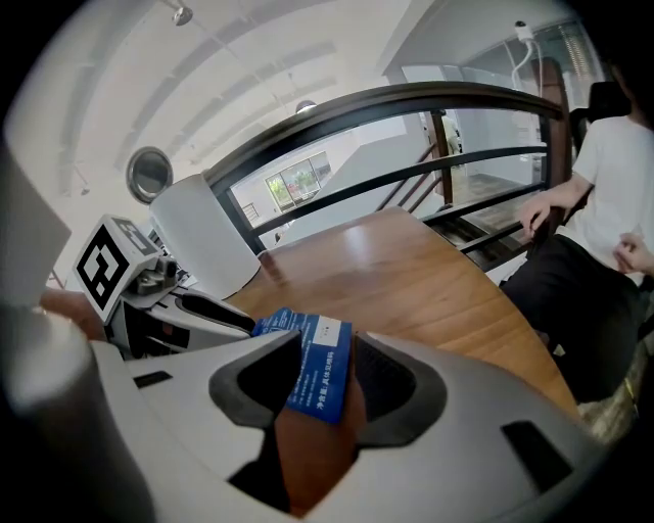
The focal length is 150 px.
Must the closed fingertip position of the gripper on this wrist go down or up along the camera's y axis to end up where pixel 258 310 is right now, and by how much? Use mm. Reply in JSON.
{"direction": "down", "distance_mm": 29}

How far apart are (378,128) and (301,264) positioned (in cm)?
422.6

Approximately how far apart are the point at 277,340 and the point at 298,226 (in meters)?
2.096

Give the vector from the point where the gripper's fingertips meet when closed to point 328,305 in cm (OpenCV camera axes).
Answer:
(0.8, 0.6, 7.4)

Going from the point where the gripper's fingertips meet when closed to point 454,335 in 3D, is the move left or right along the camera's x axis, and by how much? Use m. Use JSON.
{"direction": "right", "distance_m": 0.110}

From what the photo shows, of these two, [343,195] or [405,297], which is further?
[343,195]

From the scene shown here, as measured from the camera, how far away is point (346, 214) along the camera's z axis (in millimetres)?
1976

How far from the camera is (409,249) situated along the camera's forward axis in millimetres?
205

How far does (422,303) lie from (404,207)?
81.99 inches

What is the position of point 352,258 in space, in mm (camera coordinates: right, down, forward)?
(38, 3, 242)

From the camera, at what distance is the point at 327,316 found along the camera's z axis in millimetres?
168

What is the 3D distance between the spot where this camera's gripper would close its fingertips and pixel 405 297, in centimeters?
9.7

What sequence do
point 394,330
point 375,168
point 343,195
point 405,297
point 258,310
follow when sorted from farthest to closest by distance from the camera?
point 375,168 > point 343,195 > point 258,310 > point 405,297 > point 394,330

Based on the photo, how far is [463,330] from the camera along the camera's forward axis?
96 millimetres

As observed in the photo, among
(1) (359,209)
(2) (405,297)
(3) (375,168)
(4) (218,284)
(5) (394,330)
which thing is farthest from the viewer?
(1) (359,209)

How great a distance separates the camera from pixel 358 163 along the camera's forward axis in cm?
167.0

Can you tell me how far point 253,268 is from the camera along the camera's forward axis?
32.1 cm

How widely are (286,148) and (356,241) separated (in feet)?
0.986

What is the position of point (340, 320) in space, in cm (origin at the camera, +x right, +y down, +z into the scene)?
(1.4, 6.7, 15.6)

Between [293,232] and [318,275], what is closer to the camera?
[318,275]

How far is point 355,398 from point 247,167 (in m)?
0.504

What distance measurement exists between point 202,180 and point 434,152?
90.03 inches

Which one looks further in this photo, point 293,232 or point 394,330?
point 293,232

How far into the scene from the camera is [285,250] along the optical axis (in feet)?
1.226

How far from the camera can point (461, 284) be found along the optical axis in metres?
0.128

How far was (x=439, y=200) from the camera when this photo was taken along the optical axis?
176.9cm

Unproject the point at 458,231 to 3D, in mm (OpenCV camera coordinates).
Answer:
(1563, -306, 1516)
